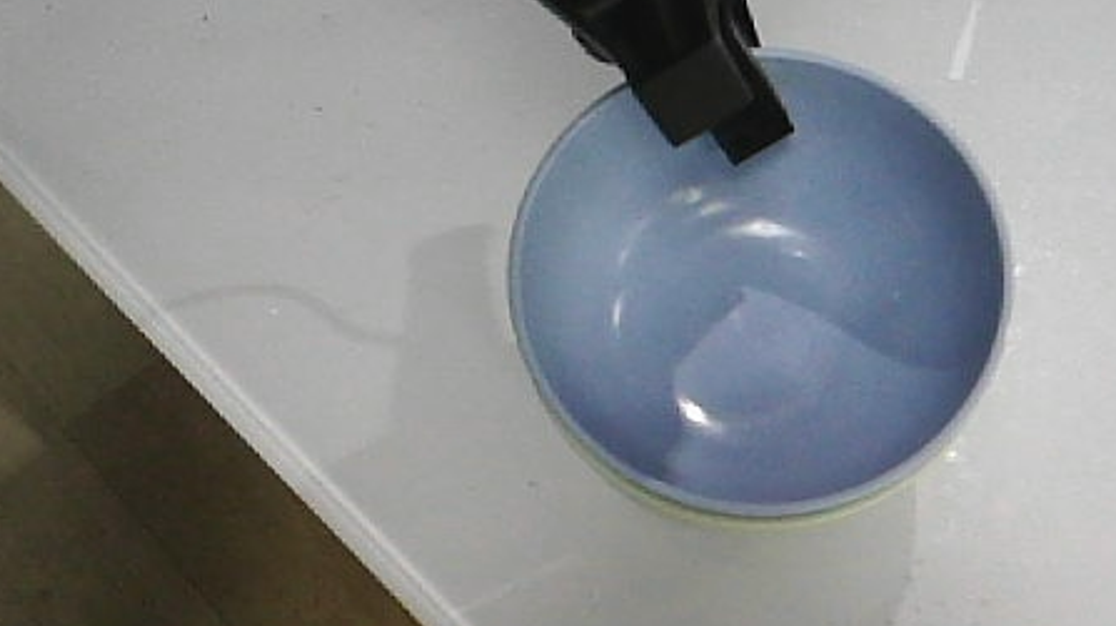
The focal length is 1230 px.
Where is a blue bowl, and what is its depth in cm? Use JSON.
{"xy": [760, 335], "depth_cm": 39.1}
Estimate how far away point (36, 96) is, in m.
0.450
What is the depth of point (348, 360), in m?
0.408
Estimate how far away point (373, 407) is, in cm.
40.1
